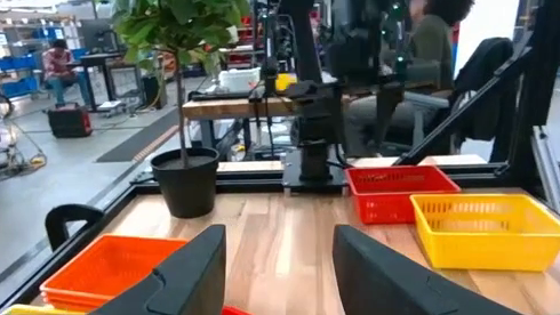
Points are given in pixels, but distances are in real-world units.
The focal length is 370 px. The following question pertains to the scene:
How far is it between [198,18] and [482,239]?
18.28 inches

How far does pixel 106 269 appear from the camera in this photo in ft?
1.427

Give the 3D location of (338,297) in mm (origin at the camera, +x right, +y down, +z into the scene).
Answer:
(68, 164, 430)

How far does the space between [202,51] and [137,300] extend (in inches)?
21.75

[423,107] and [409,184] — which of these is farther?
[423,107]

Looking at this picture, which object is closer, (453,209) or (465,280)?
(465,280)

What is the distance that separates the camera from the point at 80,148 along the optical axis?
4005mm

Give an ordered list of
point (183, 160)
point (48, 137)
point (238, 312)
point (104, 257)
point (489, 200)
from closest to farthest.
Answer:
point (238, 312), point (104, 257), point (489, 200), point (183, 160), point (48, 137)

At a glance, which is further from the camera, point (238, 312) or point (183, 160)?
point (183, 160)

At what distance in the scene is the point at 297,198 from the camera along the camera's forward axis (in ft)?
2.279

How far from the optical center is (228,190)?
737 mm

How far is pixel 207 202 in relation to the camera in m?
0.642

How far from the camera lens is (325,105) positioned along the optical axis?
0.659m

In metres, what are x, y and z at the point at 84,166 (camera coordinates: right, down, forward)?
(-1.918, 0.081, 3.471)

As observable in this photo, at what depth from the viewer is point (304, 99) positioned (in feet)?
2.099

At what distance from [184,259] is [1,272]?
2444 millimetres

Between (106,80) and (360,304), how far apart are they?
5.673 meters

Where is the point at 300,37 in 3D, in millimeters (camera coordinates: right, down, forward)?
(30, -191, 603)

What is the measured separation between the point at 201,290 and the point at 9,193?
3.666m

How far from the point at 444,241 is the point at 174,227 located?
1.326ft

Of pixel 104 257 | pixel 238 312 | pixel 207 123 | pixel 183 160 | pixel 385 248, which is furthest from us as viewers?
pixel 207 123

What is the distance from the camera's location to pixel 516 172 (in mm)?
685

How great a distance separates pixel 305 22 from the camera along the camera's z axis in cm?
59.6
